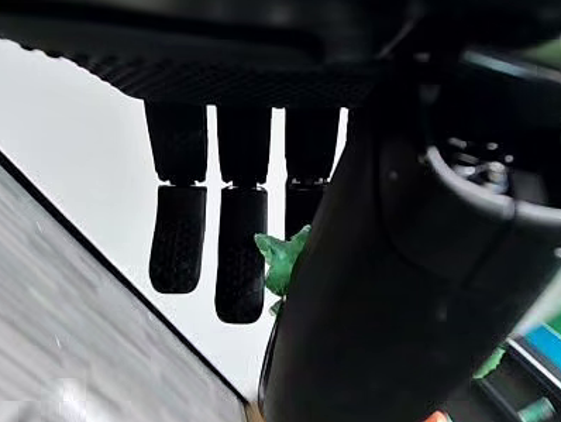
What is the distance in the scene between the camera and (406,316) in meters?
0.063

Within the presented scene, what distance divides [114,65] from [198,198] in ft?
0.287

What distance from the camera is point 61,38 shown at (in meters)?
0.055

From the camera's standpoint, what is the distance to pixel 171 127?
5.13 inches

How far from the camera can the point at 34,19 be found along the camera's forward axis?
0.168ft

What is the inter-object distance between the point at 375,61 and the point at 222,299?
10.8cm

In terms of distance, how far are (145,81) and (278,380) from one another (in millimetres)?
62

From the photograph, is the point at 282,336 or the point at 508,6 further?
the point at 282,336

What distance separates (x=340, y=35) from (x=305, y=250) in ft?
0.118

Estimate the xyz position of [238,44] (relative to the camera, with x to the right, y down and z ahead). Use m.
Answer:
(-0.005, -0.020, 0.053)

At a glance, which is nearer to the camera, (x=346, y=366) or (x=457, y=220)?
(x=457, y=220)

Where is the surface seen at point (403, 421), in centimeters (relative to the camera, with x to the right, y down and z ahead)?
(2.3, 3.9, 8.0)

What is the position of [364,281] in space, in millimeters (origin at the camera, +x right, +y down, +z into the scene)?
(12, 10, 63)

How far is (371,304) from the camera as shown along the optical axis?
0.210 ft

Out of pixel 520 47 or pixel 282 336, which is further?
pixel 282 336

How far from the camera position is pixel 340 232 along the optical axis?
0.063 m

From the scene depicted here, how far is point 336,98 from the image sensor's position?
0.235 ft

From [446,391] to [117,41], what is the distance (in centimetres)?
7.4

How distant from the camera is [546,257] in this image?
0.053 metres

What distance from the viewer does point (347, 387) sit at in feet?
0.251
